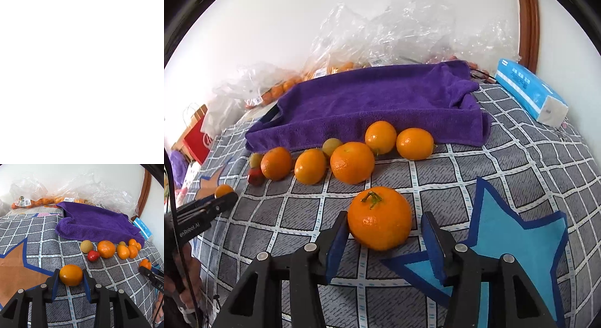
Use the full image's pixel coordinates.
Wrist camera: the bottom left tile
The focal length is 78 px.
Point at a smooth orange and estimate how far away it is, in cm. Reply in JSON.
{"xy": [70, 275], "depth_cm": 9.7}
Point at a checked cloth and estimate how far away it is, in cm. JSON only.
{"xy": [42, 246], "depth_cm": 14.9}
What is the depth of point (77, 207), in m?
0.29
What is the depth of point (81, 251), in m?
0.16
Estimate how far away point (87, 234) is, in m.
0.17
